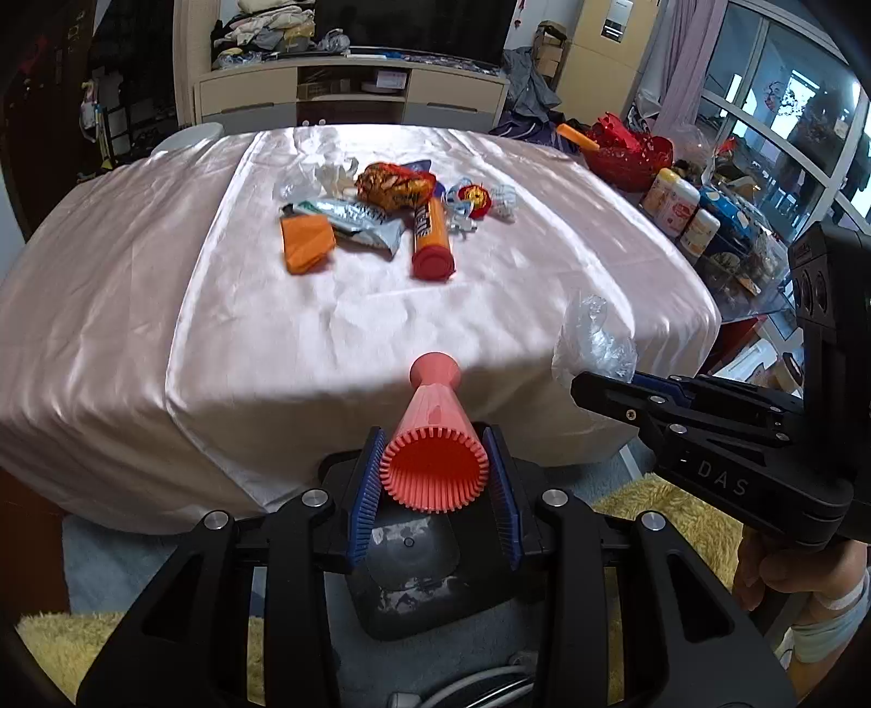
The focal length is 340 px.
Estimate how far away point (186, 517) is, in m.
0.267
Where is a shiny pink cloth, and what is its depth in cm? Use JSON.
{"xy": [163, 283], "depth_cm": 20.2}
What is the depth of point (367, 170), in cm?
27.0
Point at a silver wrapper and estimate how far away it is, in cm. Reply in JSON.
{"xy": [353, 218], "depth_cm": 27.1}
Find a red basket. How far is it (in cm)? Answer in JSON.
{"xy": [625, 152], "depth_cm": 47.6}
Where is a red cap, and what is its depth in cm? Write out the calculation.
Location: (434, 265)
Edges: (412, 262), (453, 262)
Apparent size = 453 - 412 = 41 px
True size ≈ 3.1 cm
Depth = focal length × true size / apparent size = 340 × 3.1 / 41 = 25.7 cm
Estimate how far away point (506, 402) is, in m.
0.280
